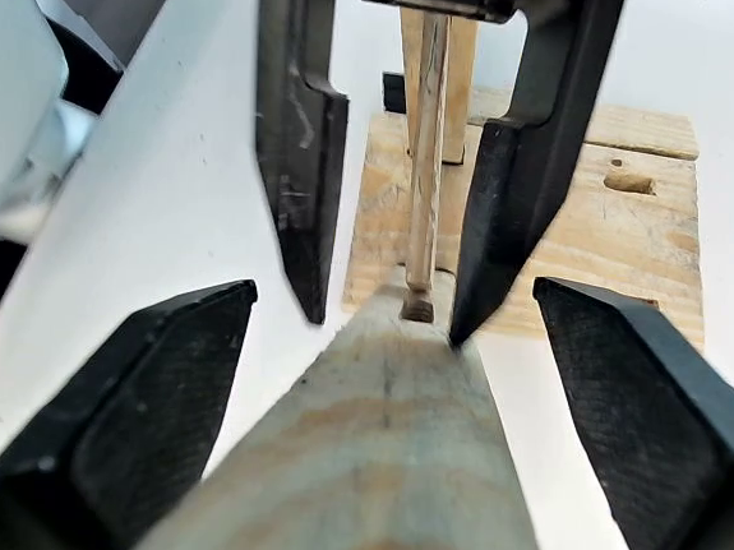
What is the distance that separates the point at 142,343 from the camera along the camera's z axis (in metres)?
0.06

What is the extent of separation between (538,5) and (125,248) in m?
0.28

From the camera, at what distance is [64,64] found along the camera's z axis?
0.807ft

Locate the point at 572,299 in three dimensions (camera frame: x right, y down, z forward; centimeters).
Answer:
(4.3, 0.5, 8.0)

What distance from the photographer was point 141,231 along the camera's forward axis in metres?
0.28

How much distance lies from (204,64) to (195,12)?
50mm

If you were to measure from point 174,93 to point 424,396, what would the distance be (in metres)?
0.32

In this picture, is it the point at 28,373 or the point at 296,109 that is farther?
the point at 28,373

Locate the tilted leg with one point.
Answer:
[382,470]

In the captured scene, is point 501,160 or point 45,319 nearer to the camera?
point 501,160

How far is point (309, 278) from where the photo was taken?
0.09 meters

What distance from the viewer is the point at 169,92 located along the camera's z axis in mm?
305

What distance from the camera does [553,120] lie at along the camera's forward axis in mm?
77

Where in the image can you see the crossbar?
(423, 175)

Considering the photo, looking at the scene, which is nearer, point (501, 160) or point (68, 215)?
point (501, 160)

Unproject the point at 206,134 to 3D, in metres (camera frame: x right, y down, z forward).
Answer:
(-0.119, -0.104, 0.298)

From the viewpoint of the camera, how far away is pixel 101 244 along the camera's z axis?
27.8cm

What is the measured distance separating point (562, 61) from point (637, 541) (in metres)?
0.09

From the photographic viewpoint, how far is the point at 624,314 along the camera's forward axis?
0.215ft
